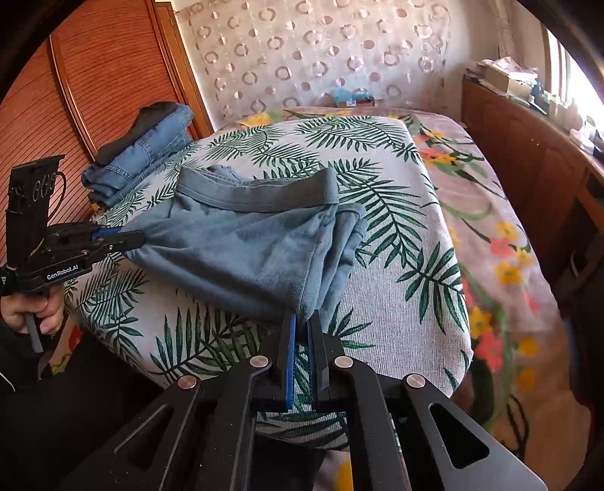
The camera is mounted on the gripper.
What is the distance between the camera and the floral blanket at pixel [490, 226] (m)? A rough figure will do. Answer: 0.48
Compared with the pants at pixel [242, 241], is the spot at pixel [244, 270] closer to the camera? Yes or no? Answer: Yes
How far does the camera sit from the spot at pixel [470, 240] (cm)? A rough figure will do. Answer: 47
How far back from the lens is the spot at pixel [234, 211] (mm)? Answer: 208
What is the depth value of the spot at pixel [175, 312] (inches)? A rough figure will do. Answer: 7
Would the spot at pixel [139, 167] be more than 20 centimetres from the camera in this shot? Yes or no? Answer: Yes
